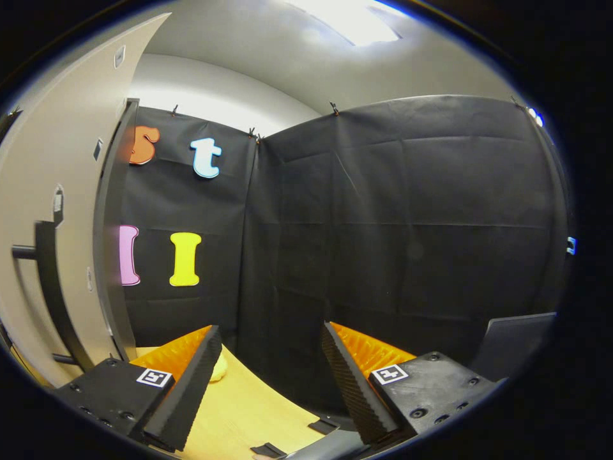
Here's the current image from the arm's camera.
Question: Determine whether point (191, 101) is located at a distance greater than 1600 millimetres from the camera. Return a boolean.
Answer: false

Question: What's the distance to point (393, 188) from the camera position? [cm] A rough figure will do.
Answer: Its depth is about 73 centimetres.

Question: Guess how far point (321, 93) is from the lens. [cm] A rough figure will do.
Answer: 192 centimetres.

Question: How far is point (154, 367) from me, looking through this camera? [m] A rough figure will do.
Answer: I'd estimate 0.06 metres.

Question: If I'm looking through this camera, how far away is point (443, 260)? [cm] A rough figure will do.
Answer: Roughly 59 centimetres.

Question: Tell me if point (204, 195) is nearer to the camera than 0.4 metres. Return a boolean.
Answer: false

